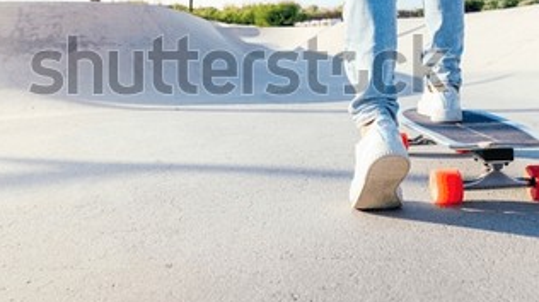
Operator: how wide the white sneaker @ [379, 168] is (centimetres)? Just the number.
Robot: 10
Operator: Set the gripper width for the sneaker sole @ [382, 185]: how wide is it (centimetres)? Just the number.
Robot: 9
Operator: Judging from the image, how far is the longboard @ [486, 152] from the sneaker sole @ [382, 185] (centimetres)? Just the number.
Robot: 28
Operator: Tell me the distance between the camera and the longboard @ [486, 152]. I need it in centimetres. Just the number.
Robot: 141
